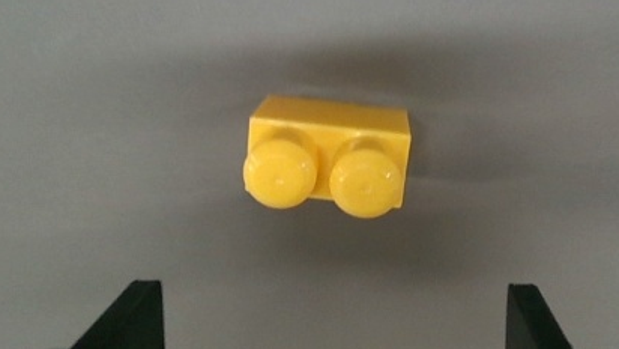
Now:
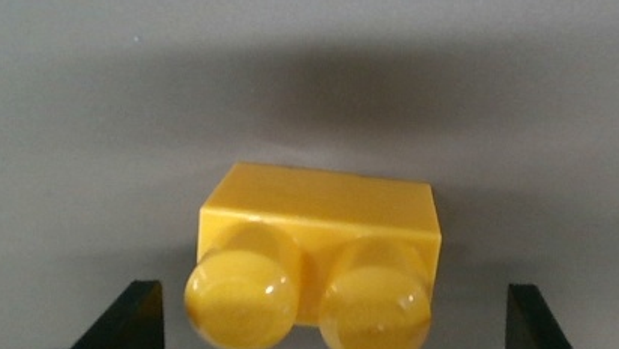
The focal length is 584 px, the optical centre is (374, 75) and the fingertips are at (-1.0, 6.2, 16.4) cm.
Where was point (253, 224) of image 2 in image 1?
[285, 128]
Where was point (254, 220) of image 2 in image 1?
[286, 125]
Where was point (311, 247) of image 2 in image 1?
[324, 143]
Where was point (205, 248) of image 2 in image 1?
[253, 142]
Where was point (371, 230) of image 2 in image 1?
[365, 132]
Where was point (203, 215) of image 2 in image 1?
[252, 122]
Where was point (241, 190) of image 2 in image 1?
[276, 107]
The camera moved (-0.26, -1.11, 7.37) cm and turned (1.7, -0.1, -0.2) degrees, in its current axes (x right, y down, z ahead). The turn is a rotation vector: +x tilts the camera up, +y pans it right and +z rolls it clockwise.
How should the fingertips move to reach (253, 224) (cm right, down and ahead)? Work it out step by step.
In image 1: (285, 128)
Lens distortion: small
With the camera's turn undone = (285, 128) rotated by (-1.7, 0.1, 0.2) degrees = (286, 145)
Shift in y = 145 - 224 = -79 px
Pixels from centre = 145 - 75 = 70 px
Depth = (focal length · move down - pixels from centre · move ahead) / shift = (584 · (-1.11) - 70 · 7.37) / (-79) = (-648.24 - 515.9) / (-79) = -1164.14 / (-79) = 14.7 cm
Right of the camera = (x - centre x) · depth / focal length = (253 - 374) · 14.7 / 584 = -3.0 cm
Down from the camera = (y - centre y) · depth / focal length = (224 - 75) · 14.7 / 584 = 3.8 cm
Offset = (right, down, depth) - fingertips = (-3.0, 3.8, 14.7) - (-1.0, 6.2, 16.4) = (-2.0, -2.4, -1.7) cm
If I closed now, would that point be between the fingertips? no
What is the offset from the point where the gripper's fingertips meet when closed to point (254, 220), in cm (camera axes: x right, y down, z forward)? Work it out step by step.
In image 1: (286, 125)
Lens distortion: small
With the camera's turn undone = (286, 125) rotated by (-1.7, 0.1, 0.2) degrees = (287, 142)
Shift in y = 142 - 220 = -78 px
Pixels from centre = 142 - 75 = 67 px
Depth = (focal length · move down - pixels from centre · move ahead) / shift = (584 · (-1.11) - 67 · 7.37) / (-78) = (-648.24 - 493.79) / (-78) = -1142.03 / (-78) = 14.6 cm
Right of the camera = (x - centre x) · depth / focal length = (254 - 374) · 14.6 / 584 = -3.0 cm
Down from the camera = (y - centre y) · depth / focal length = (220 - 75) · 14.6 / 584 = 3.6 cm
Offset = (right, down, depth) - fingertips = (-3.0, 3.6, 14.6) - (-1.0, 6.2, 16.4) = (-2.0, -2.6, -1.8) cm
If I closed now, would that point be between the fingertips? no
